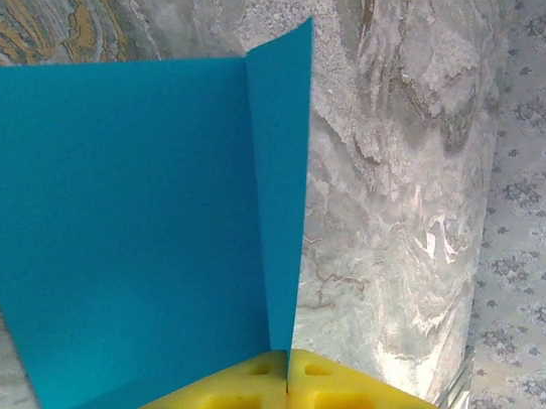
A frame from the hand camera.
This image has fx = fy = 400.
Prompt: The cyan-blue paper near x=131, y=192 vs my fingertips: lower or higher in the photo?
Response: higher

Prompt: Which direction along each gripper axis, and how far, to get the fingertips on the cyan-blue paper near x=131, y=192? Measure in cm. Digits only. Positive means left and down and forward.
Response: 4.3, -3.2, 3.5

